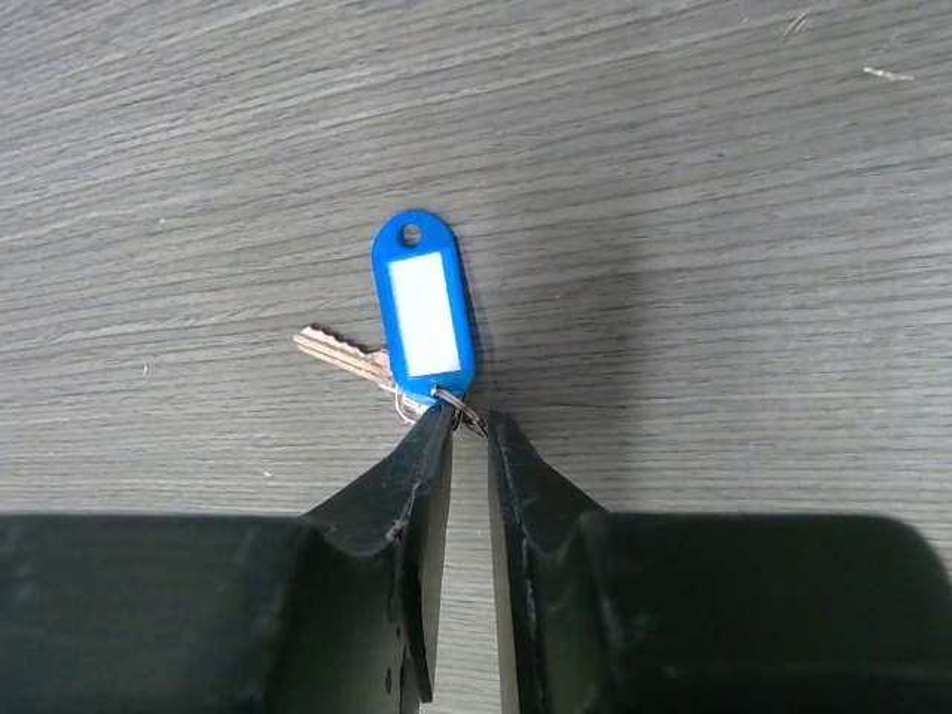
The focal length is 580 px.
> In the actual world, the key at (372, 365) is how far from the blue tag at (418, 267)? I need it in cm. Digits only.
3
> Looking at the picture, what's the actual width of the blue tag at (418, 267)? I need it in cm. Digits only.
2
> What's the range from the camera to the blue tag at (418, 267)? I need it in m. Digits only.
0.14
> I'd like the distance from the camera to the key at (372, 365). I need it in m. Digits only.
0.16
